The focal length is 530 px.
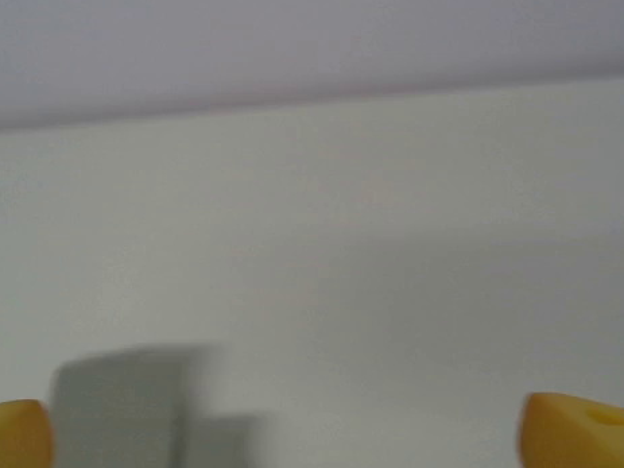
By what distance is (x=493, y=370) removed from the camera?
0.31m

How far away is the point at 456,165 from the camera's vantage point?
1.341ft

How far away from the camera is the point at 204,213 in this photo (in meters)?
0.42

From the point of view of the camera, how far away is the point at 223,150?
1.526 ft

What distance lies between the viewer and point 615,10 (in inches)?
16.35

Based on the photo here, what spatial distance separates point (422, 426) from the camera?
0.962 ft

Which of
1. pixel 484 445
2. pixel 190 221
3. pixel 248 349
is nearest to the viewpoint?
pixel 484 445

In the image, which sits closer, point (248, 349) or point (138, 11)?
point (248, 349)

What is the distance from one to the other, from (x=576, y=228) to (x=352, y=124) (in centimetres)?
19.4

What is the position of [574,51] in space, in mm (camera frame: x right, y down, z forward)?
(217, -151, 443)

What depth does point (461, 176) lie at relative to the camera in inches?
15.83

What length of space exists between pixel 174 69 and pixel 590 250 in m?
0.37

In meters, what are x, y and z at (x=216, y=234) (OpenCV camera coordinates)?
(-0.074, 0.000, 0.404)

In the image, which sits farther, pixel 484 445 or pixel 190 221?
pixel 190 221

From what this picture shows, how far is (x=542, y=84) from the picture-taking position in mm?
449

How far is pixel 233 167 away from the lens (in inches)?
17.65

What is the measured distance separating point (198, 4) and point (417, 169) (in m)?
0.23

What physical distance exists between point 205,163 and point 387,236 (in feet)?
0.59

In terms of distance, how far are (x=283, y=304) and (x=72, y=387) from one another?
0.15m

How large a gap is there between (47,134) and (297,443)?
0.41 metres

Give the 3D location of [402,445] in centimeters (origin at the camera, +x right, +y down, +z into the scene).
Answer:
(4.8, 11.4, 28.9)

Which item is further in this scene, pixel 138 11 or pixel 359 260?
pixel 138 11

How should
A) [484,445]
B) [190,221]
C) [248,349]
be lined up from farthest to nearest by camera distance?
[190,221], [248,349], [484,445]
